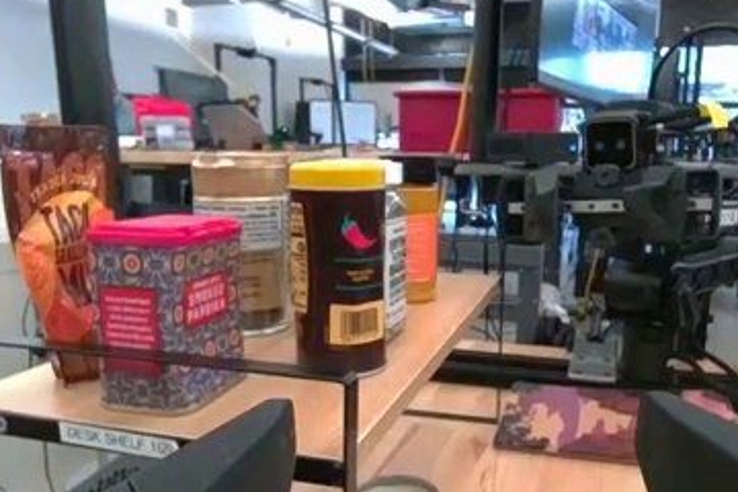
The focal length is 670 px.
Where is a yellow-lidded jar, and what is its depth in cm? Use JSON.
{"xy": [337, 185], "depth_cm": 31.5}
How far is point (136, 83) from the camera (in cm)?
490.3
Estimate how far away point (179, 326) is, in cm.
28.5
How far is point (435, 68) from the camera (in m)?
4.856
